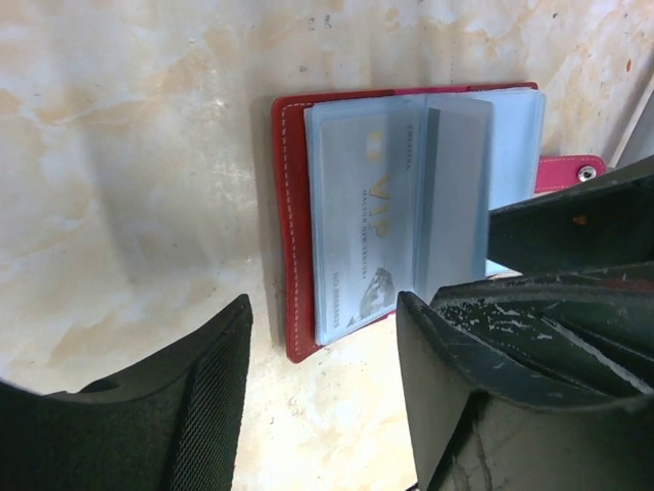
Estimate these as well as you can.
Tell me how far into the scene the point at (207, 390) sits, measured from the camera.
a: 3.1 inches
b: 14.9 inches
c: 6.8 inches
d: 1.4 inches
Answer: a
What's the distance to the point at (2, 41) from the camera position?
a: 3.0 inches
b: 4.2 inches
Answer: b
From the camera's point of view, which is nearer: the point at (11, 129) or the point at (236, 91)?
a: the point at (236, 91)
b: the point at (11, 129)
Answer: b
